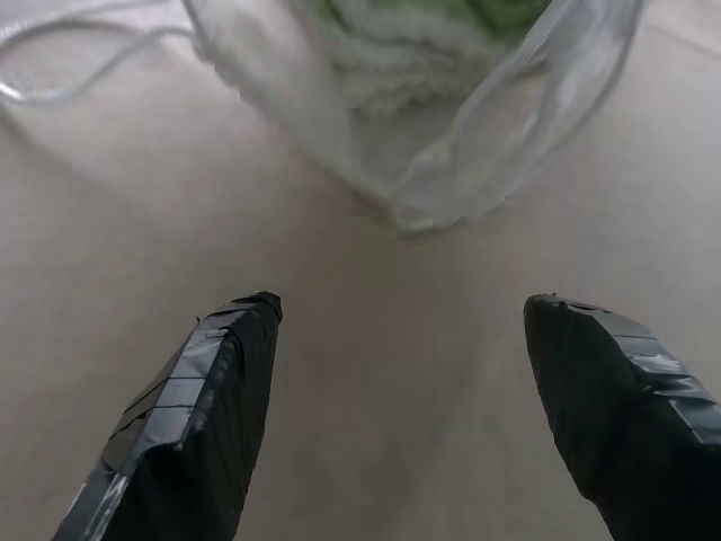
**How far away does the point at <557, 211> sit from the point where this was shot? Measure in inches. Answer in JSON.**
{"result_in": 6.1}

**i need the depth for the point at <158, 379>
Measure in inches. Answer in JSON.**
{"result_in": 2.5}

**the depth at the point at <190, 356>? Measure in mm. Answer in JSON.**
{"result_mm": 67}

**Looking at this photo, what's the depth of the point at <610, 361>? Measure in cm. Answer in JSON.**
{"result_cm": 6.9}

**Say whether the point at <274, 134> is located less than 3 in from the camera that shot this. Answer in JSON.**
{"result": false}

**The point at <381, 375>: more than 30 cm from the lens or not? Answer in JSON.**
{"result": false}

